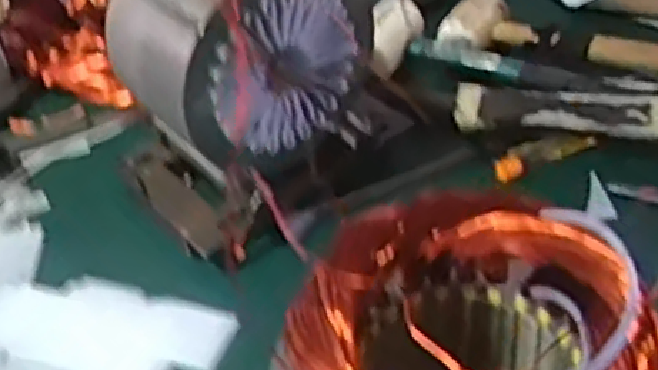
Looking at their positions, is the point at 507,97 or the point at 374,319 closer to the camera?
the point at 374,319

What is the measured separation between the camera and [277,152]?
604mm

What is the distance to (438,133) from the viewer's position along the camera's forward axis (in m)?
0.690

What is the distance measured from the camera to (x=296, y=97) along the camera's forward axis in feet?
1.947

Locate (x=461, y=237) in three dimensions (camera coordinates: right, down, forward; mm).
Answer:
(56, 22, 364)

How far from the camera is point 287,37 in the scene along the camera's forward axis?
0.561m

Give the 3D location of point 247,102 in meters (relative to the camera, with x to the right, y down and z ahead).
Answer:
(-0.054, -0.055, 0.567)

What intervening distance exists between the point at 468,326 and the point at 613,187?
29.4cm

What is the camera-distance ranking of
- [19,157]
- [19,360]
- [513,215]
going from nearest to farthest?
[513,215] → [19,360] → [19,157]

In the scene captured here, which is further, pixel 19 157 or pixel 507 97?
pixel 19 157

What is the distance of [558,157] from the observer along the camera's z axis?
0.664 metres

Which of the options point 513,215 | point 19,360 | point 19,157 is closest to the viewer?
point 513,215

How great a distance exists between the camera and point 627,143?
2.087 ft

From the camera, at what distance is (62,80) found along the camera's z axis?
0.803m

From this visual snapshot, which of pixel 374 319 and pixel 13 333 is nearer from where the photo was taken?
pixel 374 319

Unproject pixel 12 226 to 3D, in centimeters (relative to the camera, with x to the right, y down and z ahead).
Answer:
(-24.5, 3.2, 66.7)

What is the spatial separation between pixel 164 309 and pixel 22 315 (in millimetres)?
103

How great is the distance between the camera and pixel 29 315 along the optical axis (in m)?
0.604

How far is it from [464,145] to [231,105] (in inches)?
8.47

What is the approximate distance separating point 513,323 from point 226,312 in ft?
0.849

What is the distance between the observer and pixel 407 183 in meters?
0.641

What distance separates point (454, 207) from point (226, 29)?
0.226 meters

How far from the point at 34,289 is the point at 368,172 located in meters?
0.256
